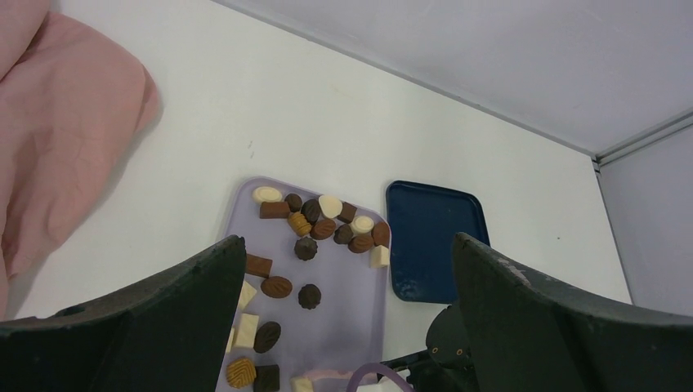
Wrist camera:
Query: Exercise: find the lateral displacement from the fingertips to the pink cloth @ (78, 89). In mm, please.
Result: My estimate is 288 millimetres to the left.
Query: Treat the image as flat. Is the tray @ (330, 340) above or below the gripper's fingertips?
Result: The tray @ (330, 340) appears below the gripper's fingertips in the image.
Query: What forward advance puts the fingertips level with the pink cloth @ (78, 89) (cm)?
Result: The pink cloth @ (78, 89): 24.6 centimetres.
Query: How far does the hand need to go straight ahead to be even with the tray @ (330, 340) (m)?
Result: I'd say 0.055 metres.
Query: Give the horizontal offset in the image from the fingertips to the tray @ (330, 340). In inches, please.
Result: That's 0.9 inches to the left.
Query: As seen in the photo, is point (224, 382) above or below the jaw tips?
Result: In the photo, point (224, 382) is below the jaw tips.
